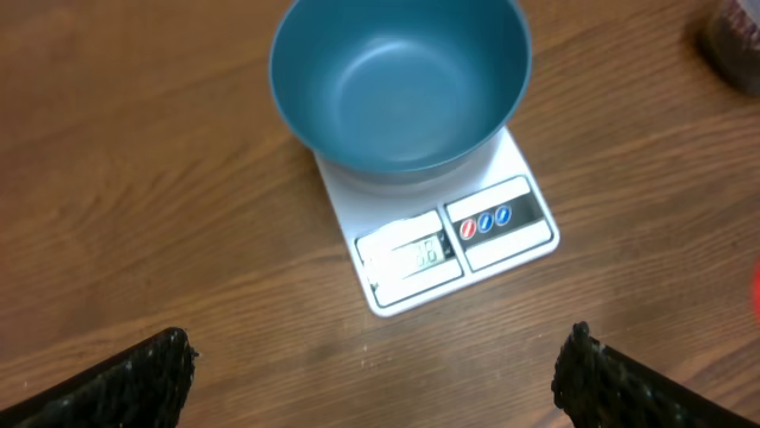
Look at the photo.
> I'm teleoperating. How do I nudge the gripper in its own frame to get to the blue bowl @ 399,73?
Right by 1.5 centimeters, up by 3.8 centimeters and forward by 25.5 centimeters
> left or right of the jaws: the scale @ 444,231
Right
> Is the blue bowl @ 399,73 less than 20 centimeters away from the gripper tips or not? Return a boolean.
False
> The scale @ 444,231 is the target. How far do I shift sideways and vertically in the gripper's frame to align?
Right by 4.8 centimeters and down by 6.7 centimeters
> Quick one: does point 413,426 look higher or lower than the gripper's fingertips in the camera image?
Lower
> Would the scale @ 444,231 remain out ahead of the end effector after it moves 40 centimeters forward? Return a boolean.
False
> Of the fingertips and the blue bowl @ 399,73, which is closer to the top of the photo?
The blue bowl @ 399,73
